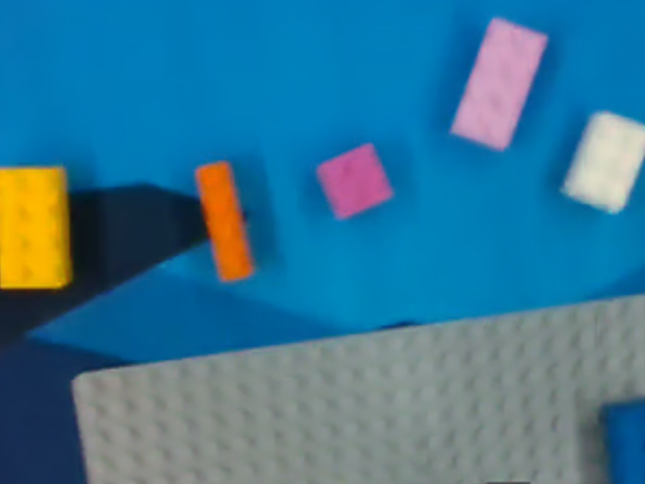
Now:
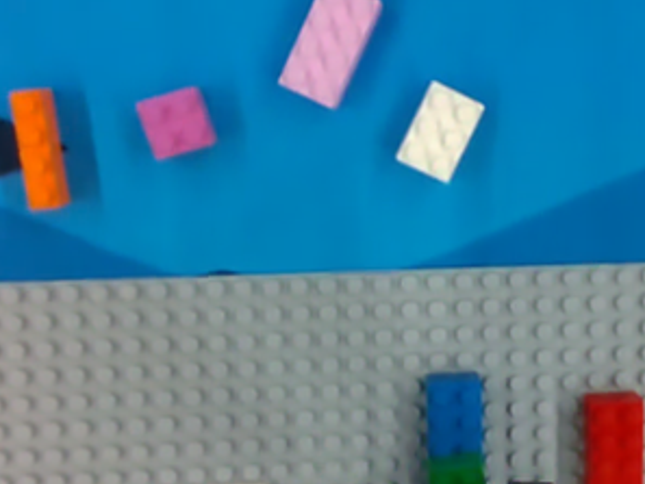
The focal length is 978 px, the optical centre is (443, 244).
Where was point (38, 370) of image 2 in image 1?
[231, 439]
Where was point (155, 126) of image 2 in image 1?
[336, 186]
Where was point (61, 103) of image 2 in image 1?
[240, 172]
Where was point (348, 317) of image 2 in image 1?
[526, 356]
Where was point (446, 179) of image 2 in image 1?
[617, 208]
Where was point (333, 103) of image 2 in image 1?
[504, 144]
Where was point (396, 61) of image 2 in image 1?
[562, 96]
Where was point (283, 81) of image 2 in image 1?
[455, 128]
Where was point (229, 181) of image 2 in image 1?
[404, 233]
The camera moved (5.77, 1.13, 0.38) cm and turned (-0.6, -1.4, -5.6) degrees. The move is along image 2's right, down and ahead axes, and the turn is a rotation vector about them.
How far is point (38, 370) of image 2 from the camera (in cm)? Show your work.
Match in image 1: (231, 439)
Lens distortion: small
Without the rotation = (231, 439) rotated by (0.6, 1.4, 5.6) degrees = (239, 407)
Disparity in x = 239 - 38 = 201 px
Pixels from centre = 239 - 443 = -204 px
Depth = (focal length * move right - pixels from centre * move ahead) / disparity = (978 * 5.77 - (-204) * 0.38) / 201 = (5643.06 - (-77.52)) / 201 = 5720.58 / 201 = 28.5 cm
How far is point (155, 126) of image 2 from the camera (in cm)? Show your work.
Match in image 1: (336, 186)
Lens distortion: small
Without the rotation = (336, 186) rotated by (0.6, 1.4, 5.6) degrees = (367, 167)
Disparity in x = 367 - 155 = 212 px
Pixels from centre = 367 - 443 = -76 px
Depth = (focal length * move right - pixels from centre * move ahead) / disparity = (978 * 5.77 - (-76) * 0.38) / 212 = (5643.06 - (-28.88)) / 212 = 5671.94 / 212 = 26.8 cm
